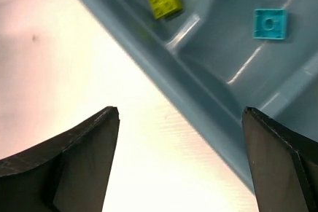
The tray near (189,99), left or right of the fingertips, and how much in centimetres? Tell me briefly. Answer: 0.9 centimeters to the right, more or less.
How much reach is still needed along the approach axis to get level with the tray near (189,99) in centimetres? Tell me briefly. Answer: Approx. 7.6 centimeters.
